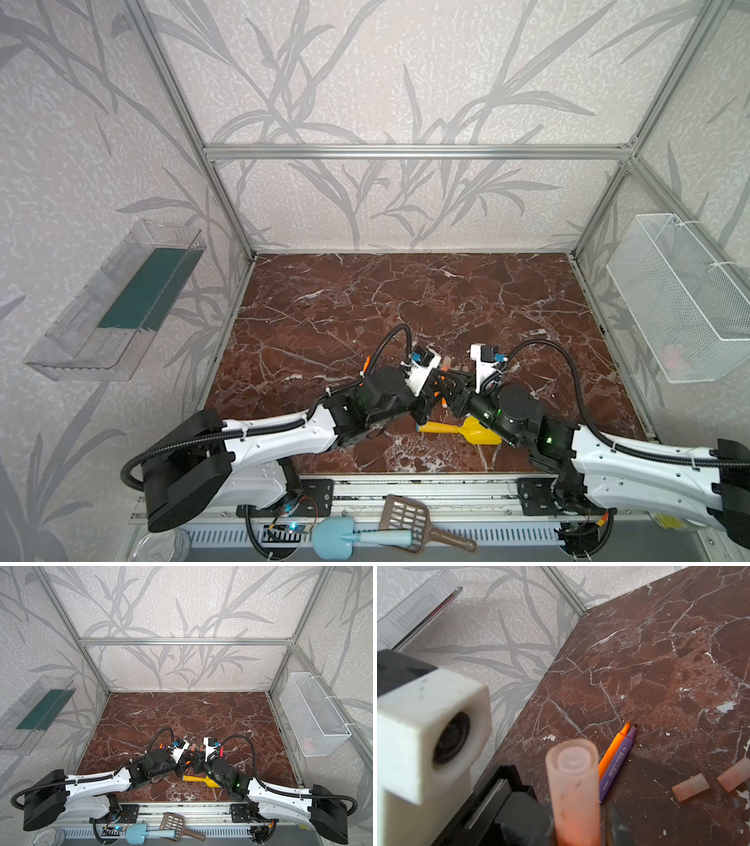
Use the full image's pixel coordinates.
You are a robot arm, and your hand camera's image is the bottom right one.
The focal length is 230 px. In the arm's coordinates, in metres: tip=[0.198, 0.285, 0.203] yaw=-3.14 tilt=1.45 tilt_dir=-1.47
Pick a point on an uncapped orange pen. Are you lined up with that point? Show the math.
Uncapped orange pen: at (612, 751)
Where the gripper would land if it went straight down: (575, 813)
Offset right in the picture ≈ -0.077 m, ignoring height (the point only appears right of the landing spot because of the viewpoint)
Offset up in the picture ≈ 0.176 m
Picture right, in the arm's axes = (cos(yaw), sin(yaw)) = (cos(-3.14), sin(-3.14)) = (-1.000, -0.002)
Picture up, in the arm's axes = (-sin(yaw), cos(yaw)) = (0.002, -1.000)
Move = offset right * picture right + offset up * picture up = -0.077 * (-1.000, -0.002) + 0.176 * (0.002, -1.000) = (0.077, -0.176) m
Target = tip + move = (0.198, 0.285) + (0.077, -0.176) = (0.275, 0.109) m
Distance to move = sqrt(0.077^2 + (-0.176)^2) = 0.192 m
Lined up (within 0.02 m)? 0.192 >= 0.02, so no
